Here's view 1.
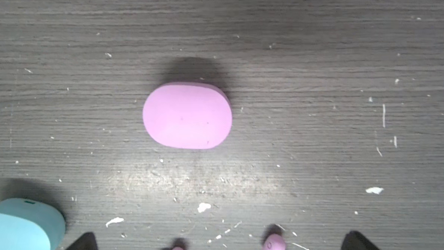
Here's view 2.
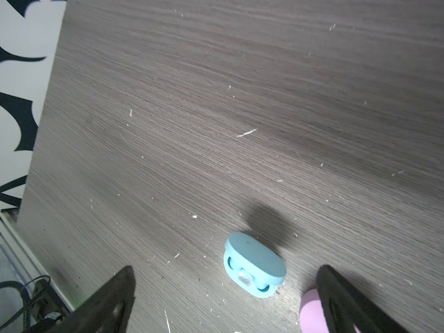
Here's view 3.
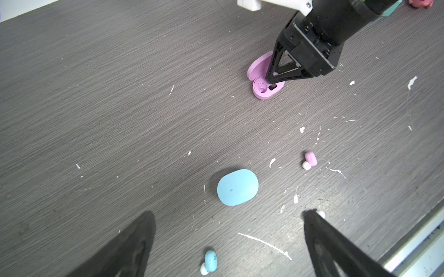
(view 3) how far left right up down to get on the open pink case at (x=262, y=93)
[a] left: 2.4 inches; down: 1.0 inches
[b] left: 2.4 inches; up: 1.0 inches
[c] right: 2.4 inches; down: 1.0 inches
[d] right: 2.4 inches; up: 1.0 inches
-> d
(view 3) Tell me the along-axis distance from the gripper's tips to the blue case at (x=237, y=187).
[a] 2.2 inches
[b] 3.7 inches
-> b
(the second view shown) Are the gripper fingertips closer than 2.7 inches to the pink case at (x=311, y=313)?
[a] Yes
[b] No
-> b
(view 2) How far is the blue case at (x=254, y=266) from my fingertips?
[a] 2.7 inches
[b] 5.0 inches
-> a
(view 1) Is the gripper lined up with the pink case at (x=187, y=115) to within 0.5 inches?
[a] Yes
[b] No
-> b
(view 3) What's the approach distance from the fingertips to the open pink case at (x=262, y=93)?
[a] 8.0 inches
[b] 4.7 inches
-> a
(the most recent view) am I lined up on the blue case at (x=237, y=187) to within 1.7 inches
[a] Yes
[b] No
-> b
